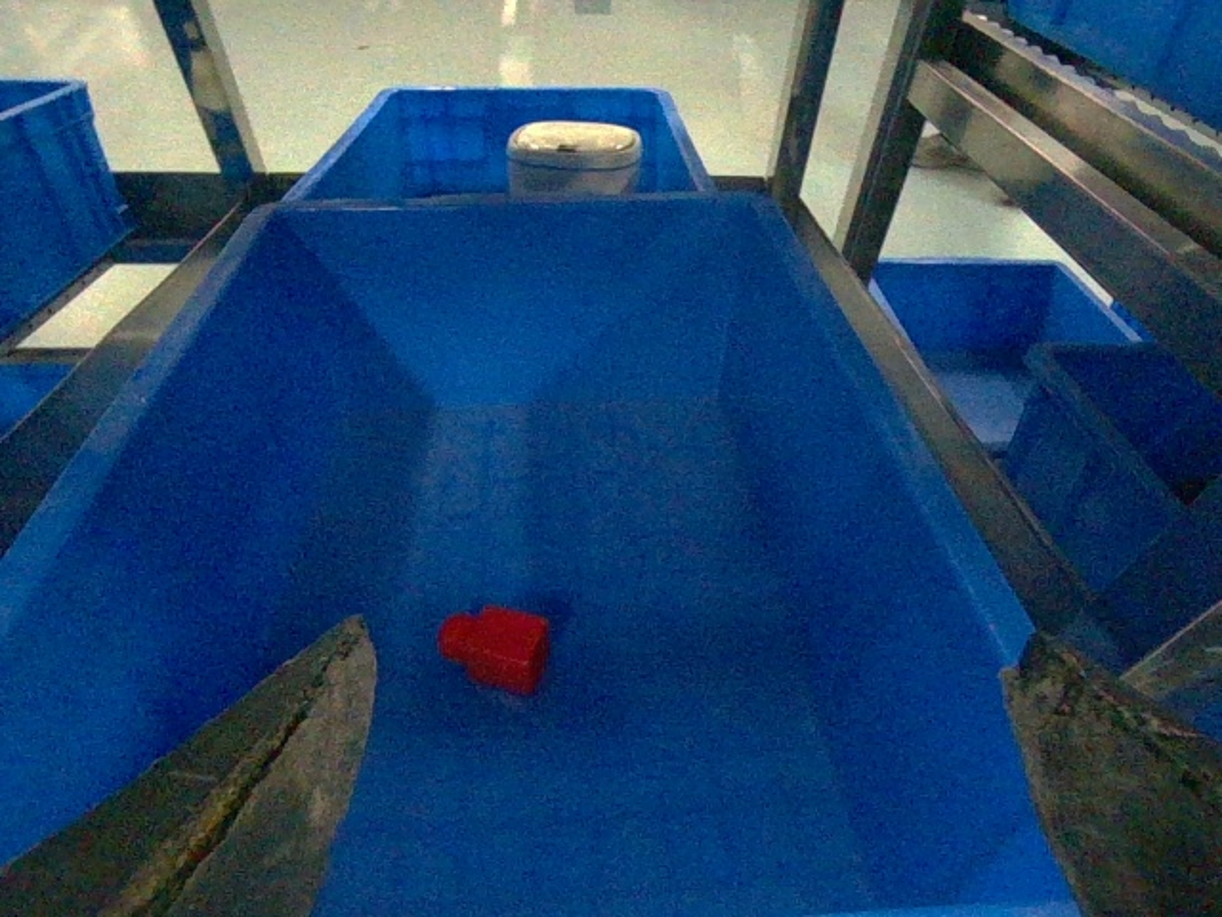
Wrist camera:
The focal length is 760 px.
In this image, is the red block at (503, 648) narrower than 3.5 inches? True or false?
true

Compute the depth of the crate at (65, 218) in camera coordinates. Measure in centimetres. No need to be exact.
around 82 centimetres

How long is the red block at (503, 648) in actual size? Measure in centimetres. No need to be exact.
around 6 centimetres

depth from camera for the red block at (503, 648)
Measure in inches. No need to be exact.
around 16 inches

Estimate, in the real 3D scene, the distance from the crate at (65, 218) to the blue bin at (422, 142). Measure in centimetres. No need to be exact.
around 39 centimetres

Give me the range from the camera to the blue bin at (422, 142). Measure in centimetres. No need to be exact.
around 91 centimetres

